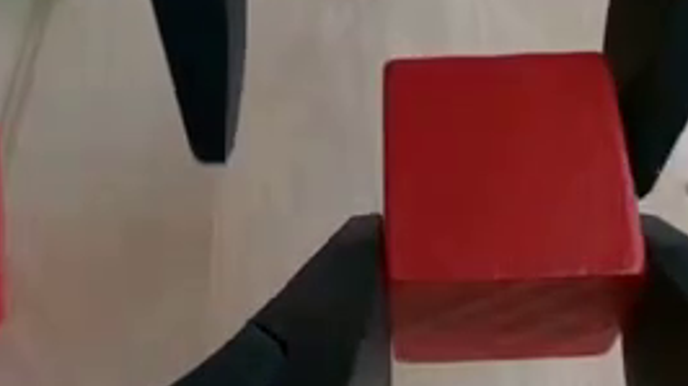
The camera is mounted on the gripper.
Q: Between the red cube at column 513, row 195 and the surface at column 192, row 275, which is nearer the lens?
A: The red cube at column 513, row 195.
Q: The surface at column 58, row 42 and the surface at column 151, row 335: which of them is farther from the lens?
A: The surface at column 58, row 42.
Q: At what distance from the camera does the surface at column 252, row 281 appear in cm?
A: 19.9cm.
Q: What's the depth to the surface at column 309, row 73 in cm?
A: 23.5cm.
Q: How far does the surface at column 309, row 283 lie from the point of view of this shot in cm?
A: 8.7cm.
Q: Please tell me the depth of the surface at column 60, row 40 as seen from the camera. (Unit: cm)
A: 21.9cm.
